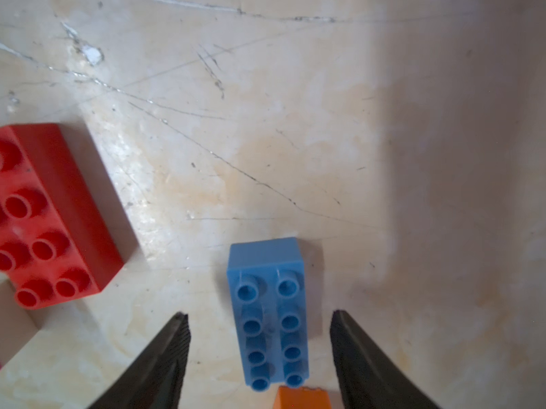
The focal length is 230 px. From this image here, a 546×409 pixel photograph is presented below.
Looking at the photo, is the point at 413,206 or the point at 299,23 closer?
the point at 299,23

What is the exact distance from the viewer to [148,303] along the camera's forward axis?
11.7 centimetres

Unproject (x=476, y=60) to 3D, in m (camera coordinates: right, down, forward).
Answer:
(0.080, -0.053, 0.095)

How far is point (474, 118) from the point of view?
0.337 ft

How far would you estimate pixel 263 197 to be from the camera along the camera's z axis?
10.5cm

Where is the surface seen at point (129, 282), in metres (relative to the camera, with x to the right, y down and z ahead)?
(-0.073, 0.037, 0.112)

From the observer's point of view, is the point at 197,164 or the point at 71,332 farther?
the point at 71,332

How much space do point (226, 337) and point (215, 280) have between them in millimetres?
36

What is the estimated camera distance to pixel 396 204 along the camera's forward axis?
112 millimetres

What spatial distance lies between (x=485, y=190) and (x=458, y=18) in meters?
0.071

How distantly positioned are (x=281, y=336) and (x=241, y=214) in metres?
0.055

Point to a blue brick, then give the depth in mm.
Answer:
(266, 311), 101 mm

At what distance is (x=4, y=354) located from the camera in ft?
0.328

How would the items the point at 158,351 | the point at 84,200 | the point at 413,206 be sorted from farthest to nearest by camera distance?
the point at 413,206
the point at 84,200
the point at 158,351

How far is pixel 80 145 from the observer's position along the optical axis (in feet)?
0.293

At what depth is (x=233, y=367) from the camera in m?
0.136

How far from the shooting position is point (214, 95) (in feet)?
0.292

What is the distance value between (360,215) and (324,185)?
0.024 meters
